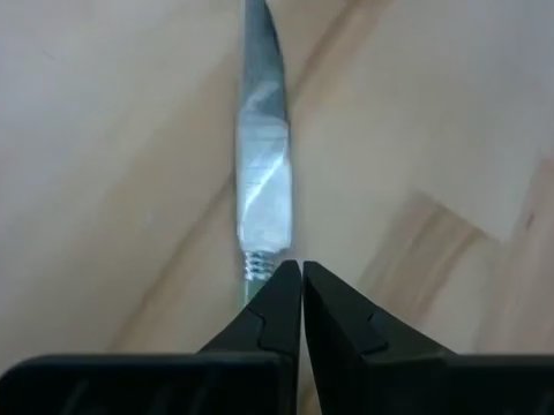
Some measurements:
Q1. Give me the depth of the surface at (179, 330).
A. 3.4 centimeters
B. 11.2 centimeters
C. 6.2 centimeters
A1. B

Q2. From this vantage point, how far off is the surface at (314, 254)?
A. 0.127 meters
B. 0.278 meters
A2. A

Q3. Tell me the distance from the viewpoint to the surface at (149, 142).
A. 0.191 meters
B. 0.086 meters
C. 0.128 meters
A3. C

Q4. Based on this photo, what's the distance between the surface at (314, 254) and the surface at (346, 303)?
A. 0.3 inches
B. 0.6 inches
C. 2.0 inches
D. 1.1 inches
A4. C

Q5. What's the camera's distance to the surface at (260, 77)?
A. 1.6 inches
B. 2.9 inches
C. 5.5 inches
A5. C

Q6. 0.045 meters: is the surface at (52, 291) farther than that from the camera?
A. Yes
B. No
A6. A

